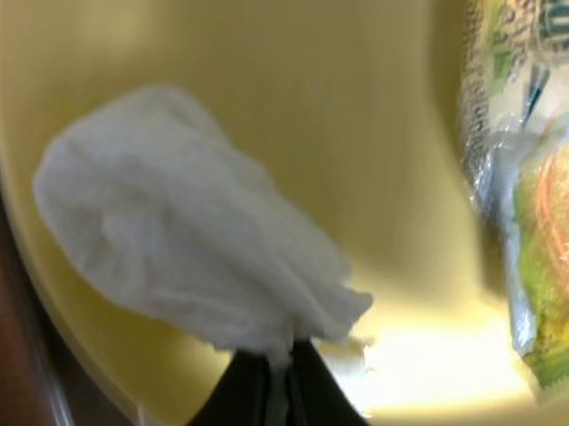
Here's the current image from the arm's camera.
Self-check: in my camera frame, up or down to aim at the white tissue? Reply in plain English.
Up from the camera's view.
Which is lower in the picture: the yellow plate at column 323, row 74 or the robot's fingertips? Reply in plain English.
In the picture, the robot's fingertips appear lower than the yellow plate at column 323, row 74.
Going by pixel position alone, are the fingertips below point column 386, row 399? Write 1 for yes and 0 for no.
0.
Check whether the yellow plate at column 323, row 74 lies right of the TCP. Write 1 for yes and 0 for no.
1
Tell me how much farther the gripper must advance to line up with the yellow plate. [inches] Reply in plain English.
Close to 0.9 in.
